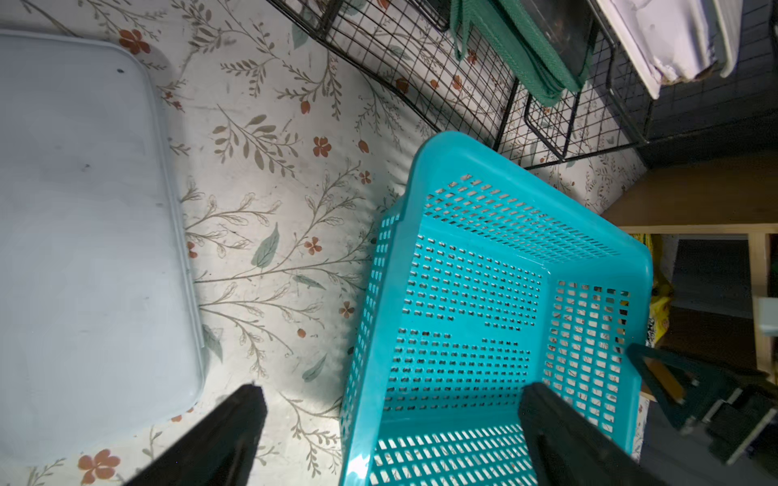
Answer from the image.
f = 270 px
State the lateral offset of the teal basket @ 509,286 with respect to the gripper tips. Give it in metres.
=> Right: 0.156 metres
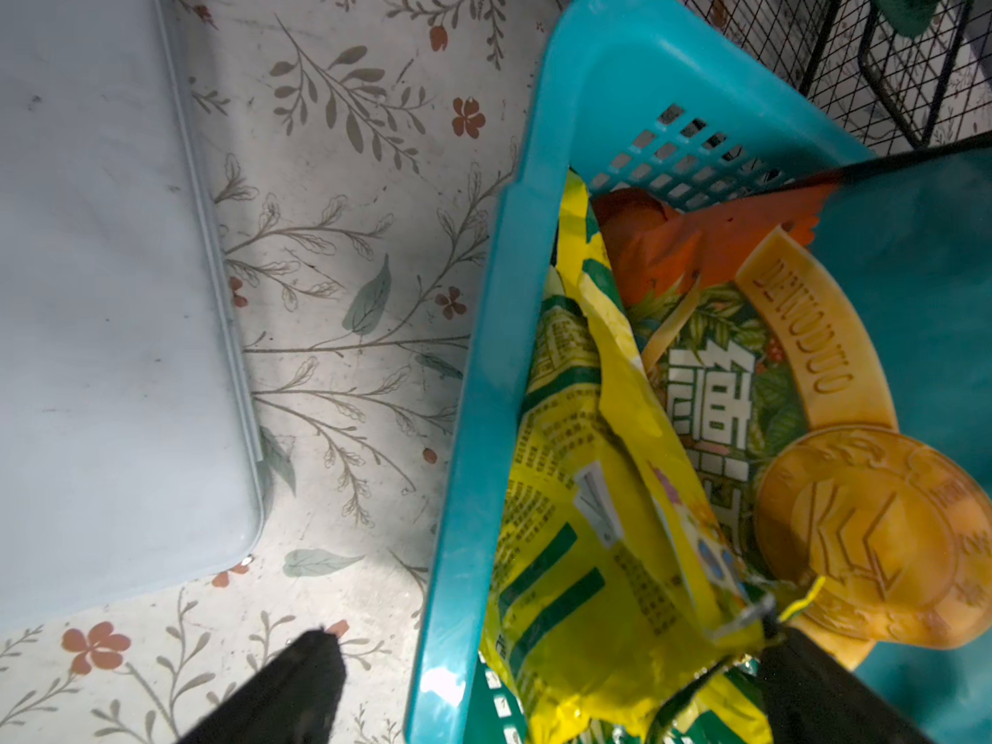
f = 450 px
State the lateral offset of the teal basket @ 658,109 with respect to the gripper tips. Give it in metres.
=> Right: 0.038 metres
